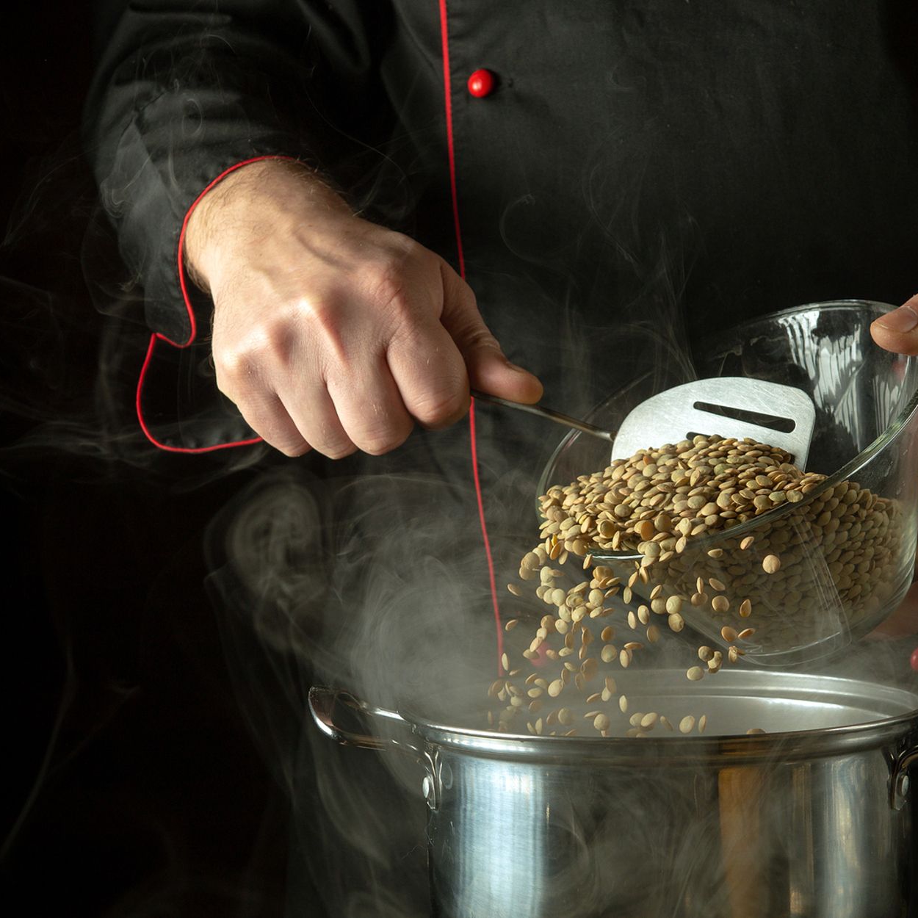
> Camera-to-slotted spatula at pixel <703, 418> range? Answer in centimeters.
59.2 cm
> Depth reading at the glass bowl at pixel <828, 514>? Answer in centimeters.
50.2 cm
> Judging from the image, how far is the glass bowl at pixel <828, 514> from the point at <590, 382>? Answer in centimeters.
23.1 cm
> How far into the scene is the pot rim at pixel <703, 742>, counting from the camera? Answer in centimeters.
44.5 cm
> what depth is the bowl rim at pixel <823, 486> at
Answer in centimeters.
48.8 cm
